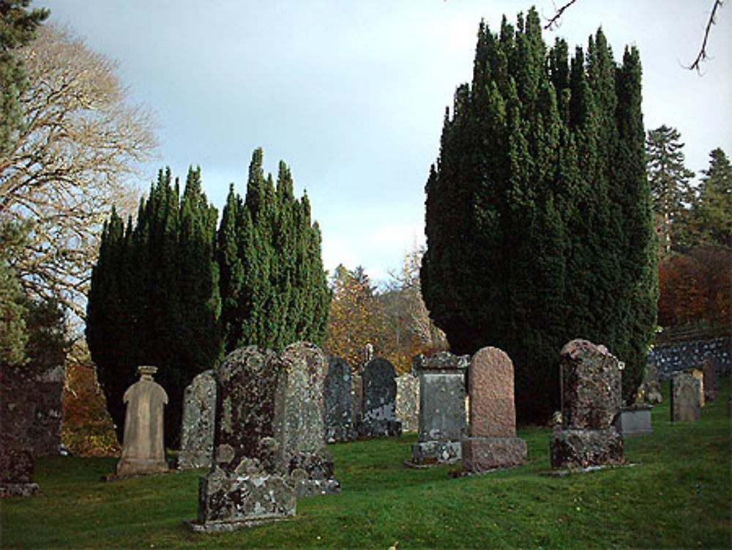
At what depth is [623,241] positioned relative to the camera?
47.8ft

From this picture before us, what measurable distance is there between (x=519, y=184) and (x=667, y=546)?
976 cm

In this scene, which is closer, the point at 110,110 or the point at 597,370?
the point at 597,370

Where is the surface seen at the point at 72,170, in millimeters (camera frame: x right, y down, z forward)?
(-8386, -2987, 18984)

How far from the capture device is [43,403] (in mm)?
17516

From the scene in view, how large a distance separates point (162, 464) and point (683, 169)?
146 feet

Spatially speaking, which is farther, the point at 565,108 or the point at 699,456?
the point at 565,108

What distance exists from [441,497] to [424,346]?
27997 mm

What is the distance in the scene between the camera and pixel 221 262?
675 inches

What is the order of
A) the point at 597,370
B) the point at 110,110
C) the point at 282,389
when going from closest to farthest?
the point at 282,389 → the point at 597,370 → the point at 110,110

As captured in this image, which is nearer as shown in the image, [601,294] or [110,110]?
[601,294]

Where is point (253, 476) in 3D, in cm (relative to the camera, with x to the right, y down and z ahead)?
(-109, 196, 646)

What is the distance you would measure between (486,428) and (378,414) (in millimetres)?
7453

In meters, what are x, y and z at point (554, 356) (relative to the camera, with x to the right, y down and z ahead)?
(3.91, 1.69, 13.81)

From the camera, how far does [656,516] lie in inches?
253

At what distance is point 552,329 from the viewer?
45.7 ft

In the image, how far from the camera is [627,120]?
51.4 feet

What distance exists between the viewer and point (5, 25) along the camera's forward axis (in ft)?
35.0

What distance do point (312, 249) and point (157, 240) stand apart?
4.50 metres

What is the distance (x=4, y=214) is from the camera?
17.8m

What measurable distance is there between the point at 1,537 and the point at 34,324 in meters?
8.25

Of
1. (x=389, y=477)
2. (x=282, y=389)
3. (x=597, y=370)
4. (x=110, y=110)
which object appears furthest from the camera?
(x=110, y=110)

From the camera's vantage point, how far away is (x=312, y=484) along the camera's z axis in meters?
8.68
